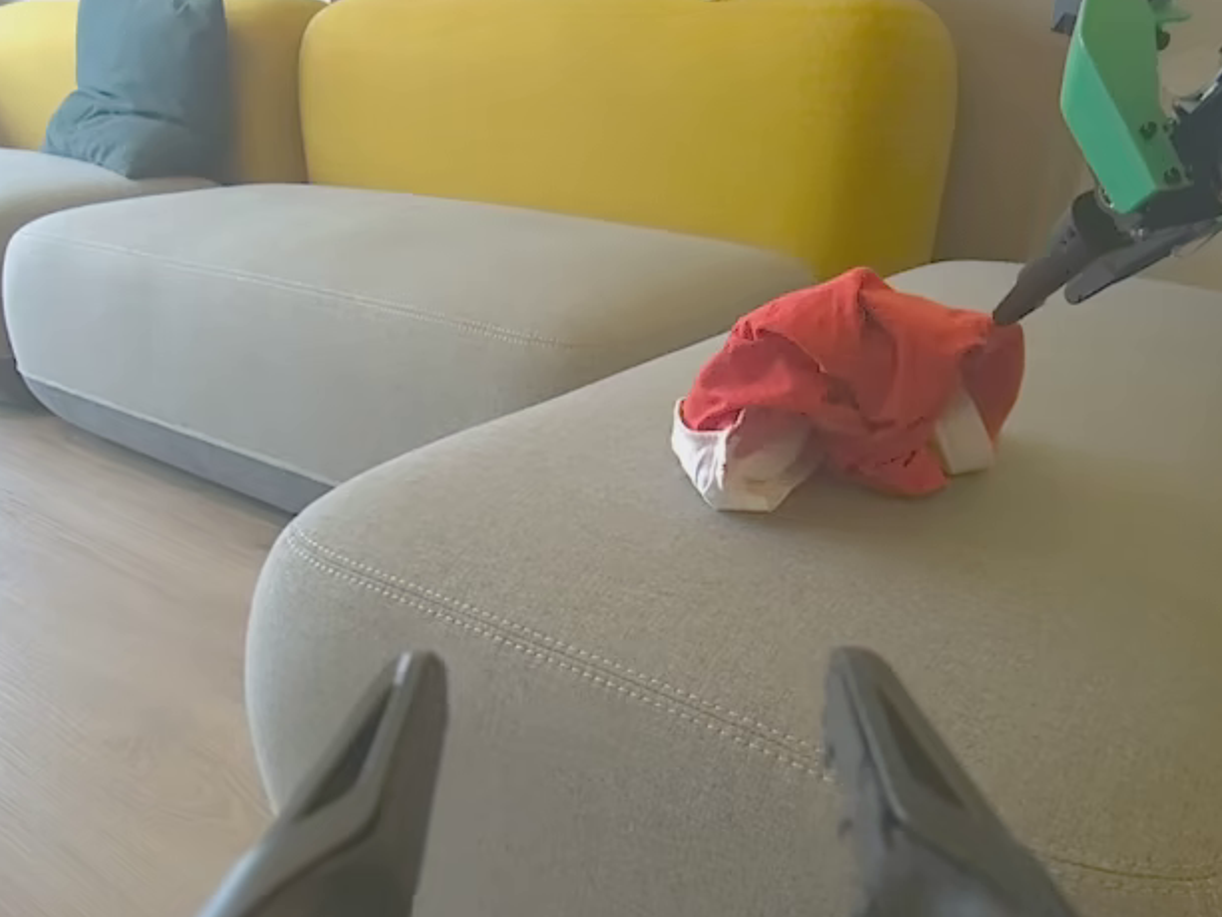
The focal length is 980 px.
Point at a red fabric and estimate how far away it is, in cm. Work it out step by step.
Location: (850, 355)
Endpoints: (828, 466), (886, 283)
Size in the image = sqrt((886 - 828)^2 + (466 - 283)^2) = 192 px
Physical size: about 10.0 cm
Distance from the camera = focal length * physical size / size in the image = 980 * 10.0 / 192 = 51.0 cm
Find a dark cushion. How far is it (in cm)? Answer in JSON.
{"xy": [140, 120], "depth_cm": 164.3}
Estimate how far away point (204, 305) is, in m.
1.14
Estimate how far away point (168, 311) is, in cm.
118.0
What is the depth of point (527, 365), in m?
0.93
